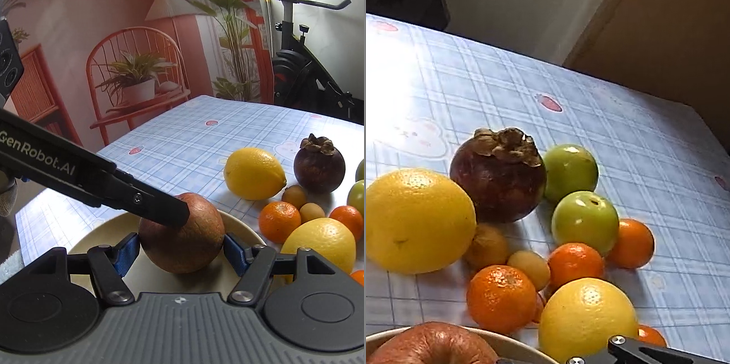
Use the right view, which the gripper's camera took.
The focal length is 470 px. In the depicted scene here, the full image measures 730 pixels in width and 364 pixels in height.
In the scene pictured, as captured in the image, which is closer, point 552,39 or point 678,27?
point 678,27

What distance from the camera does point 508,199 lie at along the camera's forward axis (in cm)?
26.6

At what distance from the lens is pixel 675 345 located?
1.018 ft

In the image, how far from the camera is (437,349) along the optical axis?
13.5cm

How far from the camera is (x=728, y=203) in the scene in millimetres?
544

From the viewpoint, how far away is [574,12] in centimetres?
116.5

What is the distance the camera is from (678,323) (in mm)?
328

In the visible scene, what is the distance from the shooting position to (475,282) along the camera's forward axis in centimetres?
22.9

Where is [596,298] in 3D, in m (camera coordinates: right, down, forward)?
(0.025, 0.057, 0.231)

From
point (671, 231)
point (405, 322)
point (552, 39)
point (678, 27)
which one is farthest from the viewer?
point (552, 39)

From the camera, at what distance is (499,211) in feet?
0.89

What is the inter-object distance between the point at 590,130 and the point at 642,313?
20.5cm

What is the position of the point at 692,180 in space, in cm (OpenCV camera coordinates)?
(16.5, -0.6, 52.0)

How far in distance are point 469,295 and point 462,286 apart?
0.055 ft

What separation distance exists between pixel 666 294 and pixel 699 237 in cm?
11.4

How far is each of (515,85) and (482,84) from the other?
0.140ft

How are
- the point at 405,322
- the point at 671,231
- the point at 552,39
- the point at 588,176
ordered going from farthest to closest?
the point at 552,39, the point at 671,231, the point at 588,176, the point at 405,322

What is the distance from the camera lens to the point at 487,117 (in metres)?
0.38

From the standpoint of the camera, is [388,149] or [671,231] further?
[671,231]

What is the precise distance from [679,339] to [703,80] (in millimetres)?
502

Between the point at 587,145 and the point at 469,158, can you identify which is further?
the point at 587,145

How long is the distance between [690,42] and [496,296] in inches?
22.85

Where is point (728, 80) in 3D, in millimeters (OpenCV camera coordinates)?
(293, -167, 709)
